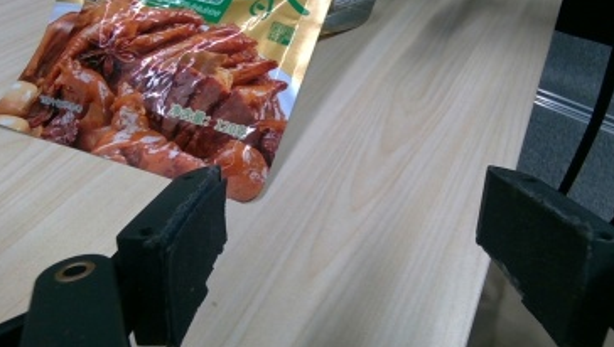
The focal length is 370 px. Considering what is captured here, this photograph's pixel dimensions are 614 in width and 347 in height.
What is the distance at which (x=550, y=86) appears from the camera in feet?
4.061

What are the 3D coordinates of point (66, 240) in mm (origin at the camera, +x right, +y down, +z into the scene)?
(-108, 30, 169)

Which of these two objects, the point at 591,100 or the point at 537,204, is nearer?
the point at 537,204

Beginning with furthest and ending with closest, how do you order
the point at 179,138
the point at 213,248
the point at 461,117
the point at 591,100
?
the point at 591,100, the point at 461,117, the point at 179,138, the point at 213,248

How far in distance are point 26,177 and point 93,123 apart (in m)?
0.041

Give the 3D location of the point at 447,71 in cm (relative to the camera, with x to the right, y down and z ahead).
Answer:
(10.0, -7.2, 25.3)

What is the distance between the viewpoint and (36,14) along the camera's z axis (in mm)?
269

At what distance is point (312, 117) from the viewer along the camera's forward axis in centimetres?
22.1

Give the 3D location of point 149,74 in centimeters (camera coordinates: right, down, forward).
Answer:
(-8.7, -5.5, 20.4)

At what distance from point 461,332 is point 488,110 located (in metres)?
0.144

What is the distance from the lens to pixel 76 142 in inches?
7.88

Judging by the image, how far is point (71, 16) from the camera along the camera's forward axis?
0.214 meters

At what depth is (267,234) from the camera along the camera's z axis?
17.4 cm

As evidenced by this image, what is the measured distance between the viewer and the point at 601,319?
0.065 metres

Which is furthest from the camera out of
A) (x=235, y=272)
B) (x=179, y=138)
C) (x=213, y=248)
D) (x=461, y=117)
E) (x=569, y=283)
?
(x=461, y=117)

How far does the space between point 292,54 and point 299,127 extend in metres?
0.042

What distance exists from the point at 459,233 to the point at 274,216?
0.091 metres

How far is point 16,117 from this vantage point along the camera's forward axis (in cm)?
20.8

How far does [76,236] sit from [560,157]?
1235 mm

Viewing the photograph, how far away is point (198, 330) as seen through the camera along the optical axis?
0.148 meters

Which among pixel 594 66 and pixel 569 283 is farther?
pixel 594 66

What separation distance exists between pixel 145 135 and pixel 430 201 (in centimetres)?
15.5

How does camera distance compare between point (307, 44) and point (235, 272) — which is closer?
point (235, 272)
